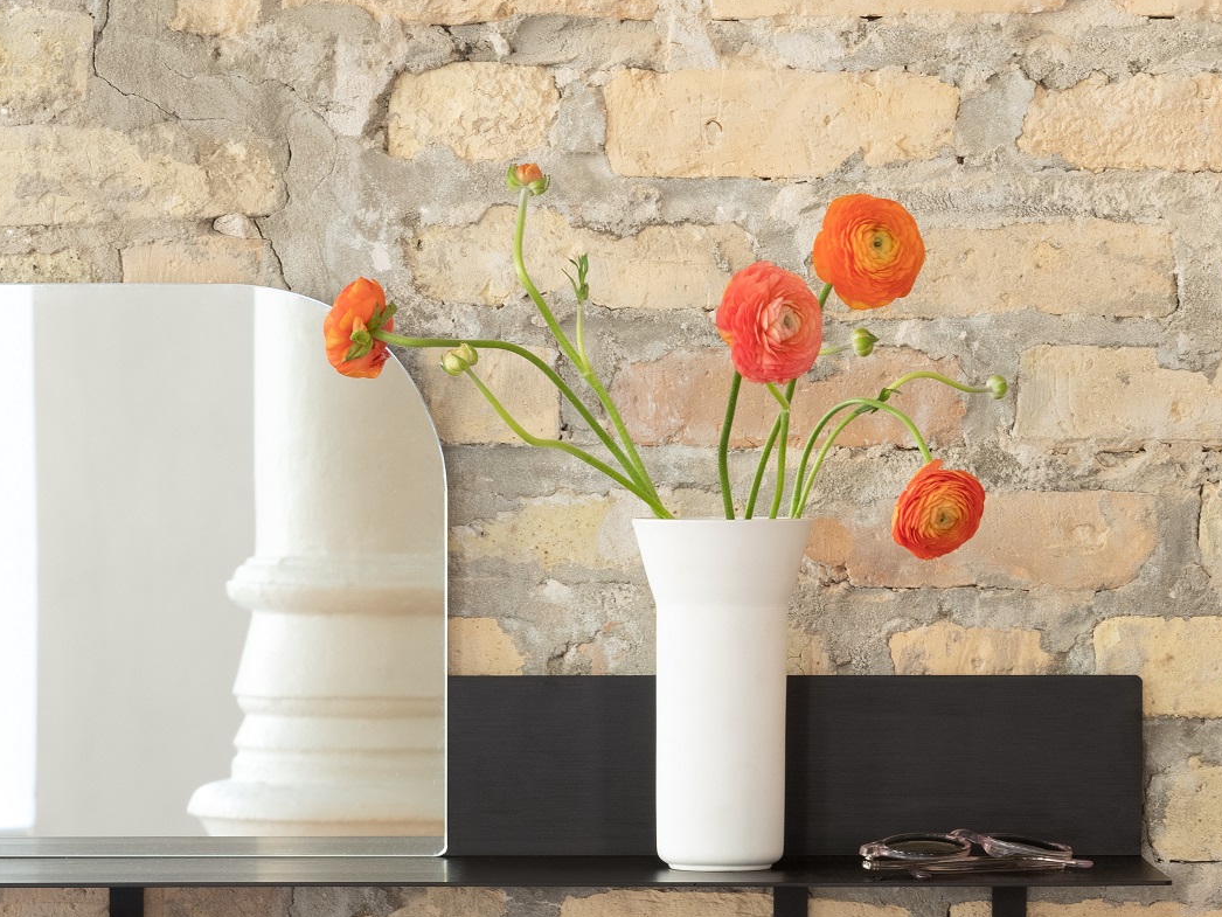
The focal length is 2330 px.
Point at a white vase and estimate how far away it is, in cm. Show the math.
Location: (721, 687)
Edges: (716, 519), (721, 869)
Span in pixels = √((721 − 716)² + (869 − 519)²) = 350 px
Physical span ≈ 19.3 cm
Distance from the camera = focal length × physical span / span in pixels = 2330 × 19.3 / 350 = 128.5 cm
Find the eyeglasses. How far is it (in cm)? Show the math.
Location: (964, 853)
Edges: (861, 853), (1092, 865)
Span in pixels = √((1092 − 861)² + (865 − 853)²) = 231 px
Physical span ≈ 12.6 cm
Distance from the camera = focal length × physical span / span in pixels = 2330 × 12.6 / 231 = 127.1 cm
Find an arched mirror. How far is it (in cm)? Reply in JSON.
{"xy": [4, 579], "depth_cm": 135.9}
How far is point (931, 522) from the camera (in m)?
1.239
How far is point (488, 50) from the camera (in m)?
1.361
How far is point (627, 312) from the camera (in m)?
1.358
